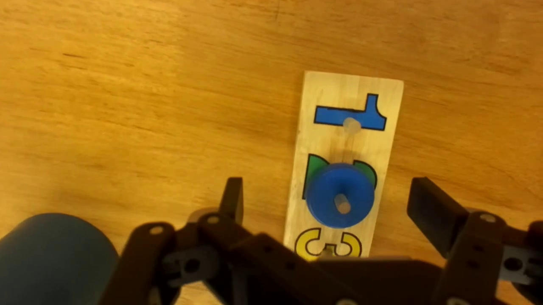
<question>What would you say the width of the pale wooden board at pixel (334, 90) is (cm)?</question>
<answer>5.4 centimeters</answer>
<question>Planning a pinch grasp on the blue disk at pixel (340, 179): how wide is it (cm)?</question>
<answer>3.7 centimeters</answer>
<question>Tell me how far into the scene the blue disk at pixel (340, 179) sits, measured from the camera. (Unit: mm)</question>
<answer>174 millimeters</answer>
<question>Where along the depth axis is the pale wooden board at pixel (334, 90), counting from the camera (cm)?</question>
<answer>17.0 centimeters</answer>
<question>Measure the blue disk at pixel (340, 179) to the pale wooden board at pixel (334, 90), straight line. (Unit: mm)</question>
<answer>49 millimeters</answer>
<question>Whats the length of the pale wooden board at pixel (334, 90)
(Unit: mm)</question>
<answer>102 millimeters</answer>
